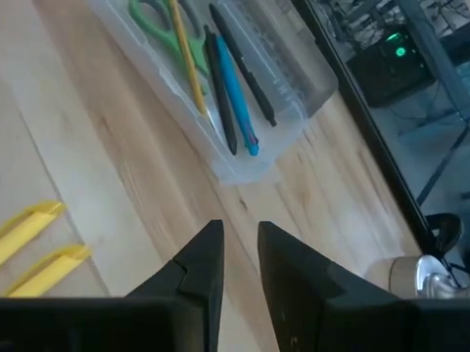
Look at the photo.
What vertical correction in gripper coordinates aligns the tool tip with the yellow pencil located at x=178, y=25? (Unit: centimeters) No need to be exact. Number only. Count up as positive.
+9

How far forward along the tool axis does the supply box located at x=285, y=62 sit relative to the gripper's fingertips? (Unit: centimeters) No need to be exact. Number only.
36

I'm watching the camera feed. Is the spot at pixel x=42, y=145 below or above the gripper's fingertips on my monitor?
above

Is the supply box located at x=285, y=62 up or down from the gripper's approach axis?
up

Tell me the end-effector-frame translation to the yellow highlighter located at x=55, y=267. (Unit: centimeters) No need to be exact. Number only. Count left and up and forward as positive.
(+10, -6, +6)

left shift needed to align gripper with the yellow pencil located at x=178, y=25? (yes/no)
yes

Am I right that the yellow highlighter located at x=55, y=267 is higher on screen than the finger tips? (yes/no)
no

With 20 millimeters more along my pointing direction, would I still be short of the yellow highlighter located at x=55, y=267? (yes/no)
yes

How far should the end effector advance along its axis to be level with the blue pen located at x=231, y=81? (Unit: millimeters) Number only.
241

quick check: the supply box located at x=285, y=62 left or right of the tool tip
right

